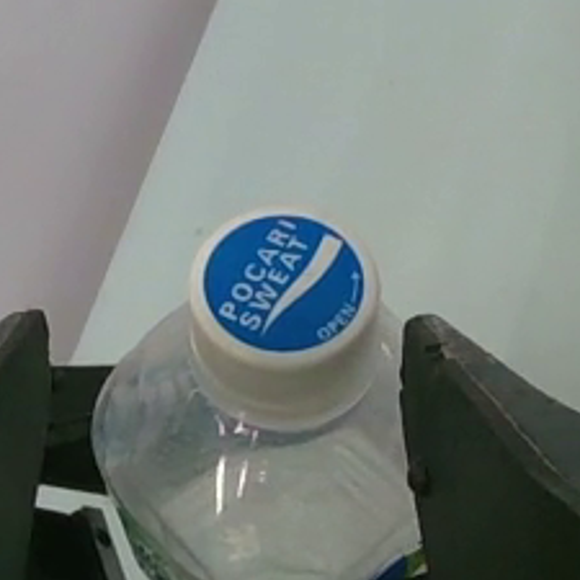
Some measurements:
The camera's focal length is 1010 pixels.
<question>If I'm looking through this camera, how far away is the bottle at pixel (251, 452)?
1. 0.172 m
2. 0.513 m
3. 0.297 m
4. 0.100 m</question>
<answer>1</answer>
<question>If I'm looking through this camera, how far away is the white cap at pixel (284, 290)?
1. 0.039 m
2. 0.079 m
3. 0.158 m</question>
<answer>3</answer>
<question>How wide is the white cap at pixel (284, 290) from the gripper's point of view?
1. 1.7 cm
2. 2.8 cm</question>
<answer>2</answer>
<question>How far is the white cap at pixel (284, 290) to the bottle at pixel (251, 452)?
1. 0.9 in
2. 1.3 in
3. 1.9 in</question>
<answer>2</answer>
